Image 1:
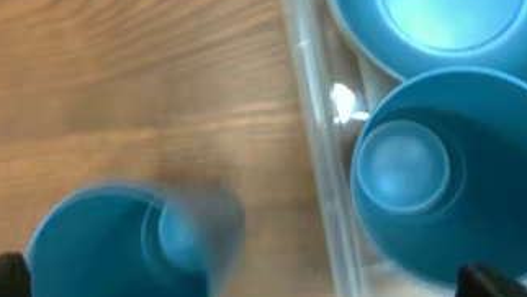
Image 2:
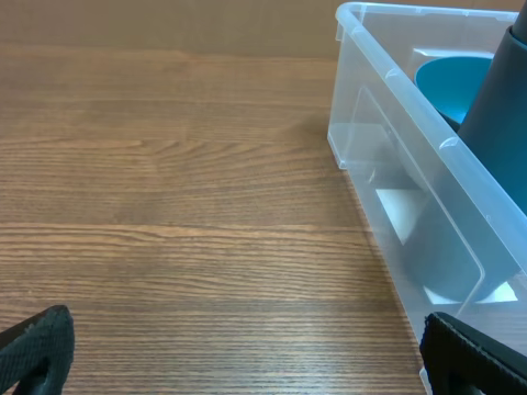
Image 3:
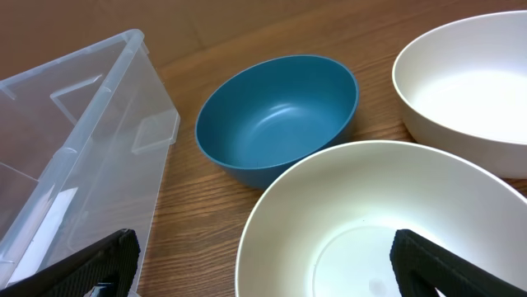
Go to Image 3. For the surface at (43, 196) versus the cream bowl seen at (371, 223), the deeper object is the cream bowl seen at (371, 223).
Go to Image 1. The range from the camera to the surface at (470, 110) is 29.7 centimetres.
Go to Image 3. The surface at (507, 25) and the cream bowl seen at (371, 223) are 22.7 centimetres apart.
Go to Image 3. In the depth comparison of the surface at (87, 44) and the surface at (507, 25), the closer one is the surface at (507, 25).
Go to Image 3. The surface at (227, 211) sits 27.4 centimetres from the camera.
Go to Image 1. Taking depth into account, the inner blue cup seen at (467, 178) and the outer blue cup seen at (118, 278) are 23.3 centimetres apart.
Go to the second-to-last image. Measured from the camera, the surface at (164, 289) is 25.4 centimetres away.
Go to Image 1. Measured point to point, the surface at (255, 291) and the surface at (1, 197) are 21.8 centimetres apart.
